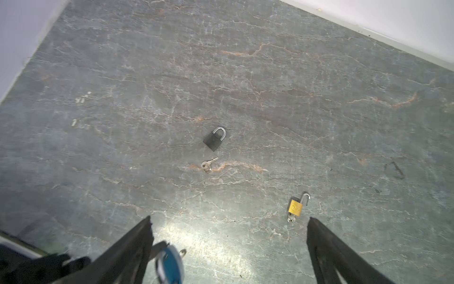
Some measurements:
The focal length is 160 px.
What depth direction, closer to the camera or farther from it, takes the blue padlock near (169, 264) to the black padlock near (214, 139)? farther
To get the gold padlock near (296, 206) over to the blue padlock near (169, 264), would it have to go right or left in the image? left
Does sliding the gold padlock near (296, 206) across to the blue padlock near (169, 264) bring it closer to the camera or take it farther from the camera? closer
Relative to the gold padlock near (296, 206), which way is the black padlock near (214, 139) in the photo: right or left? left
